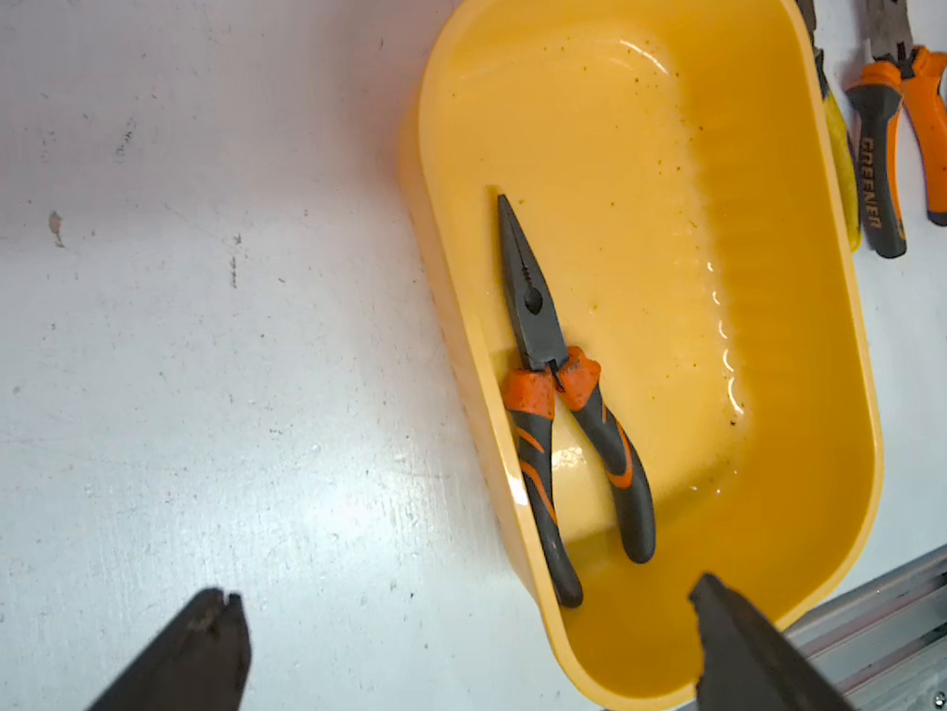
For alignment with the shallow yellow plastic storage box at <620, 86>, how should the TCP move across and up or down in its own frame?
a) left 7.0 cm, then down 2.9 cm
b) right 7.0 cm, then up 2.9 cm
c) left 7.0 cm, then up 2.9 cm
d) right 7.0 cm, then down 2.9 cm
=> b) right 7.0 cm, then up 2.9 cm
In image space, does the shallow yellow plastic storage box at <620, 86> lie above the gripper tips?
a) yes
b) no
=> a) yes
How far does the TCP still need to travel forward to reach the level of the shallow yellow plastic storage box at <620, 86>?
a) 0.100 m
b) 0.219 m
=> b) 0.219 m
